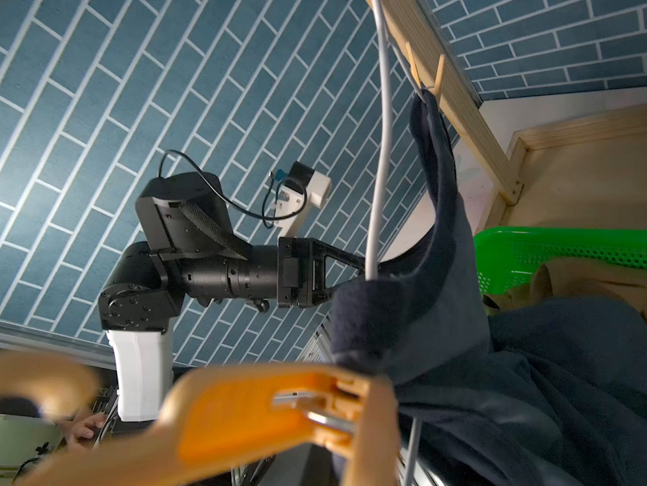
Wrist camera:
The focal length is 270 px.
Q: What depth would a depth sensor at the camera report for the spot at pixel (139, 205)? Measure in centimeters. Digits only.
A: 25.3
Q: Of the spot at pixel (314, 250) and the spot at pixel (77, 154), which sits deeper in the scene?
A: spot at pixel (77, 154)
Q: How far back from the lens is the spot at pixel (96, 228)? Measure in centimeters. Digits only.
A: 56.1
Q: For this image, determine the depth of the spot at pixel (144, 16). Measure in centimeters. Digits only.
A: 49.2
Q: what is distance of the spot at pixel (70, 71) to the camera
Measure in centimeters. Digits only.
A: 48.0
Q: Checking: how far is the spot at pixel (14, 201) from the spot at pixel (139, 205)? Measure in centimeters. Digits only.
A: 44.6
